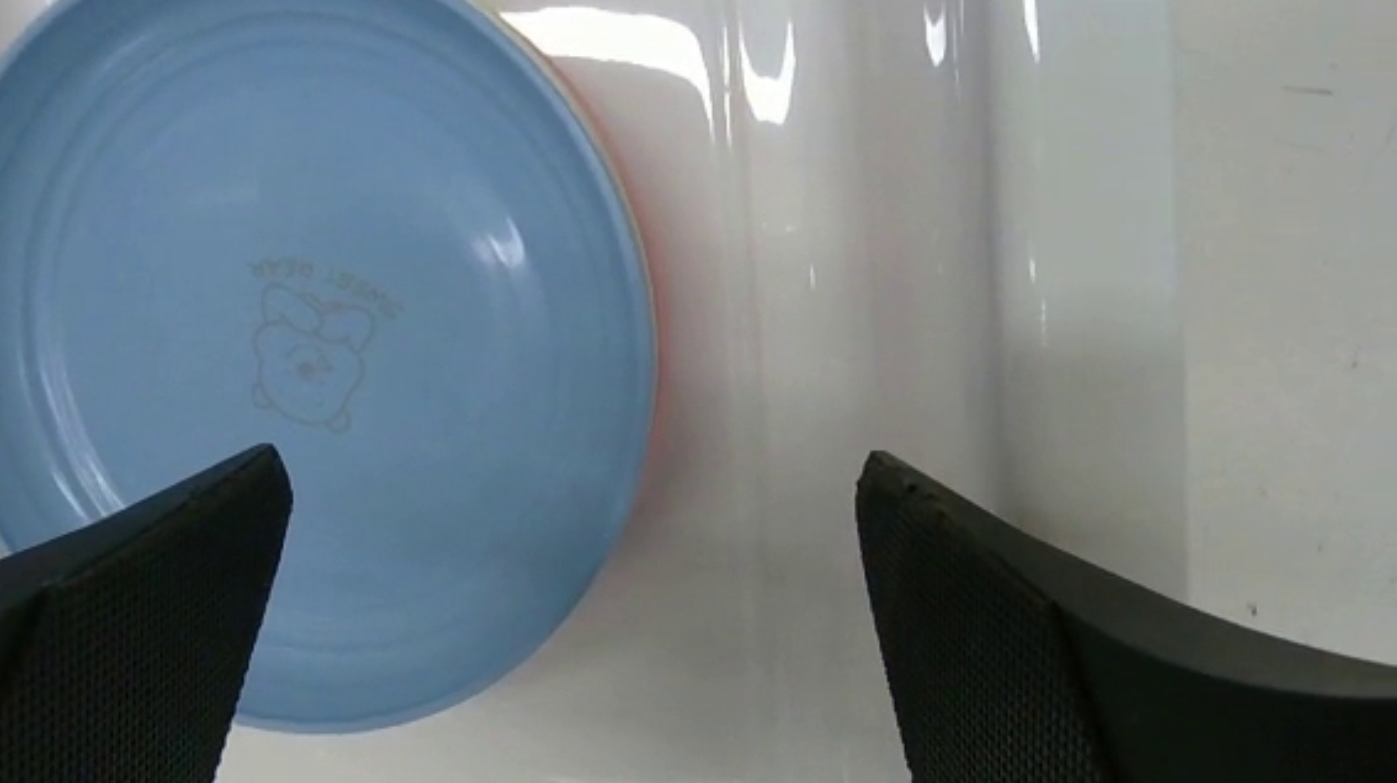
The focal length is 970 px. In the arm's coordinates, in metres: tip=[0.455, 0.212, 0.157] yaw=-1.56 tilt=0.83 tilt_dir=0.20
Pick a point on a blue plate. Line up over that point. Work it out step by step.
Blue plate: pixel (272, 193)
Where the gripper would land: (650, 414)
Error right in the picture ≈ -0.097 m
Error up in the picture ≈ 0.052 m
Picture right, in the arm's axes = (cos(yaw), sin(yaw)) = (cos(-1.56), sin(-1.56)) = (0.011, -1.000)
Picture up, in the arm's axes = (-sin(yaw), cos(yaw)) = (1.000, 0.011)
Move = error right × picture right + error up × picture up = -0.097 × (0.011, -1.000) + 0.052 × (1.000, 0.011) = (0.051, 0.098) m
Goal = tip + move = (0.455, 0.212) + (0.051, 0.098) = (0.506, 0.310) m
Length of the move = √(0.051² + 0.098²) = 0.110 m
Already lined up (within 0.02 m)? 0.110 ≥ 0.02, so no
